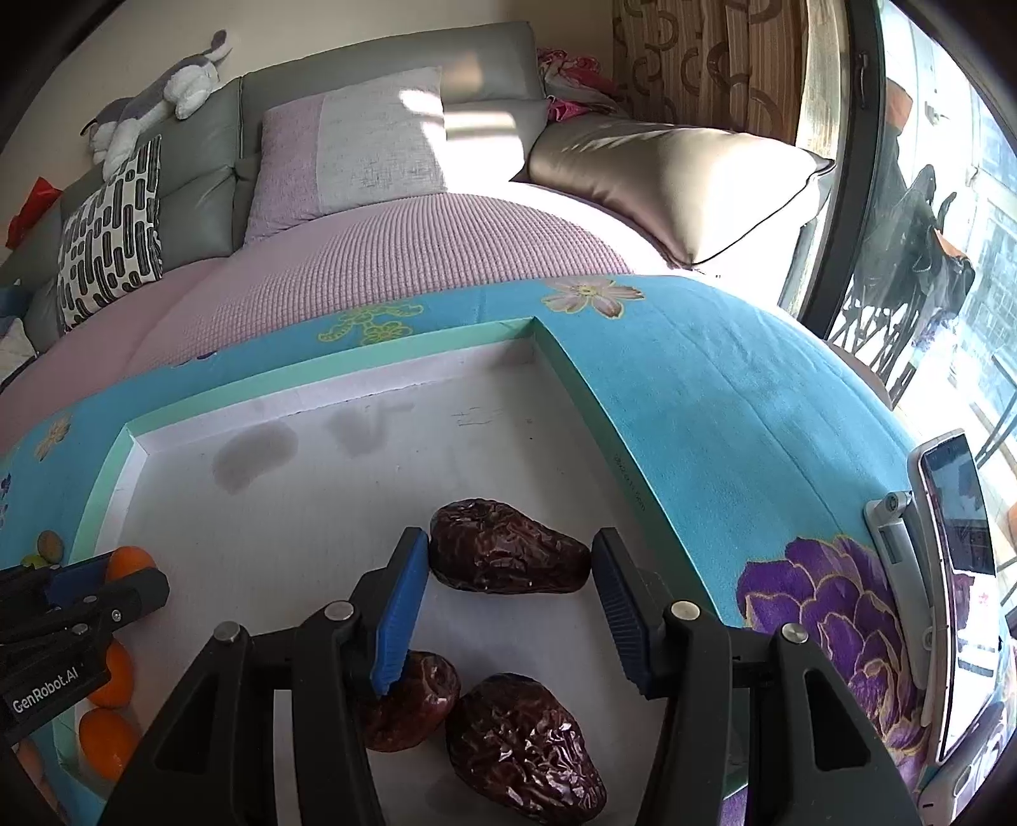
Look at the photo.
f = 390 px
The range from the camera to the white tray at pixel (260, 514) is 15.9 centimeters.
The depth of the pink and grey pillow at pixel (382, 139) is 50.5 centimeters.
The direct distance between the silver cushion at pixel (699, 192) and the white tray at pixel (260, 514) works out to 51.2 centimeters.
